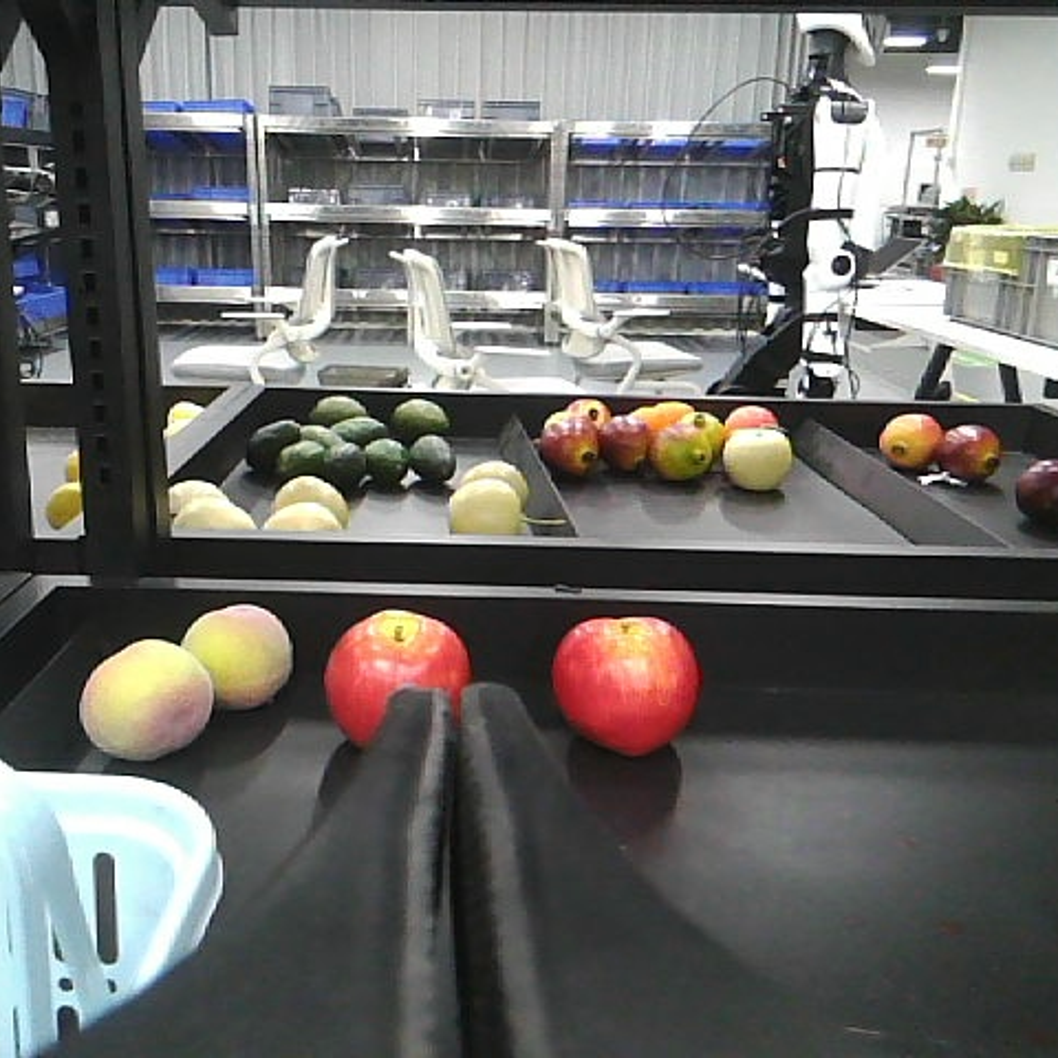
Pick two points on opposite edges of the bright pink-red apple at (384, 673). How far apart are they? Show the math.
Actual span ≈ 9.5 cm
Opposite edges: (327, 695), (463, 644)
Span in pixels = √((463 - 327)² + (695 - 644)²) = 145 px
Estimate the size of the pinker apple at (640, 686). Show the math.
Actual span ≈ 9.5 cm
Opposite edges: (554, 686), (699, 686)
Span in pixels = 699 - 554 = 145 px
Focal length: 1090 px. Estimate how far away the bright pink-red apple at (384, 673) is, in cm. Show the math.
Depth = focal length · actual span / span in pixels = 1090 · 9.5 / 145 = 71.4 cm
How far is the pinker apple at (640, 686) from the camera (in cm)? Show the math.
Depth = focal length · actual span / span in pixels = 1090 · 9.5 / 145 = 71.4 cm
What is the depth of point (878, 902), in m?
0.584
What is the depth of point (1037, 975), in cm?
53.1
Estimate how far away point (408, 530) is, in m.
1.183
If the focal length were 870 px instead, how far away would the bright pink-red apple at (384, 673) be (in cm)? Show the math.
Depth = focal length · actual span / span in pixels = 870 · 9.5 / 145 = 57.0 cm
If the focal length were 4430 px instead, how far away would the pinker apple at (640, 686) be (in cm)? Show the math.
Depth = focal length · actual span / span in pixels = 4430 · 9.5 / 145 = 290.2 cm
